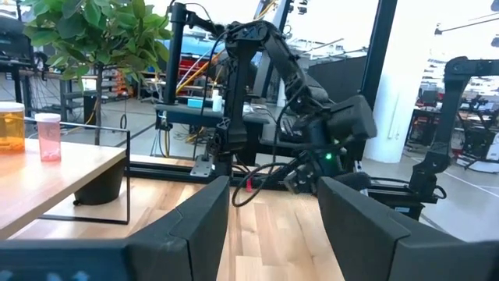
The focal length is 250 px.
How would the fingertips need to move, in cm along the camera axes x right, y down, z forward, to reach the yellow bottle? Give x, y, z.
(-33.6, -6.5, 22.9)
